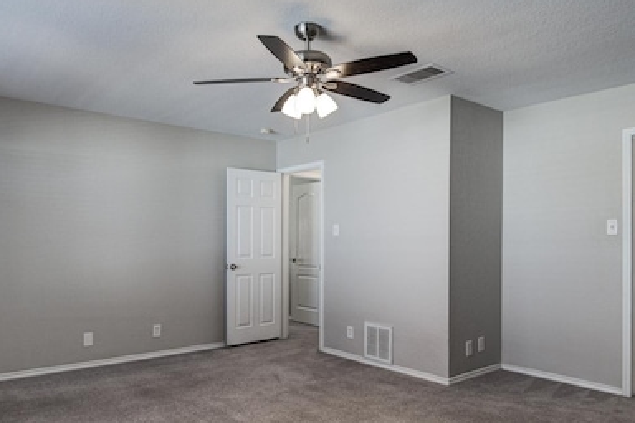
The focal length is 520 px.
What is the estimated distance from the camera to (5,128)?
15.1 ft

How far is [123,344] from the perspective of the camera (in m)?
5.17

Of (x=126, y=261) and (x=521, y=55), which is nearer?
(x=521, y=55)

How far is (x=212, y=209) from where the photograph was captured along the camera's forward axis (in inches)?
235

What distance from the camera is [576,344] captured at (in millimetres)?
4520

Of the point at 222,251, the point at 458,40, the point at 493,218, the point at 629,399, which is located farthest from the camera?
the point at 222,251

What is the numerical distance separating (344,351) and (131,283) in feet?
7.70

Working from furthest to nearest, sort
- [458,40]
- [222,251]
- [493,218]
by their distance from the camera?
1. [222,251]
2. [493,218]
3. [458,40]

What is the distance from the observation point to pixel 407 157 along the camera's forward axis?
492 cm

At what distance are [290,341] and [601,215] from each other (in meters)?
3.63

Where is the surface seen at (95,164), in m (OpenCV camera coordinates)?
(-2.22, -0.46, 5.11)

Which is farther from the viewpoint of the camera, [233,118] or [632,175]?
[233,118]

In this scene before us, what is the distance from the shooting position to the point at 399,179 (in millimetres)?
4988

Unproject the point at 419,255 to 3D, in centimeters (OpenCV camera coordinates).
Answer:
(93, 41, 476)

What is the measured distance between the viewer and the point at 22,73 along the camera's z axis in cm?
397

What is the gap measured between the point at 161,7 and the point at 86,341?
11.3ft

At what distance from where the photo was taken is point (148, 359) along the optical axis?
207 inches

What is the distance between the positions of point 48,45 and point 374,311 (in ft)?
11.8

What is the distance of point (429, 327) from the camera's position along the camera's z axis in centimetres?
463

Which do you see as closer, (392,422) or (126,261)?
(392,422)

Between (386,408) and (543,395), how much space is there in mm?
1369

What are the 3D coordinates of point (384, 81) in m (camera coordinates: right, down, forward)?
(0.53, -1.02, 4.20)

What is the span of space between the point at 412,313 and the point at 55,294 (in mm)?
3367
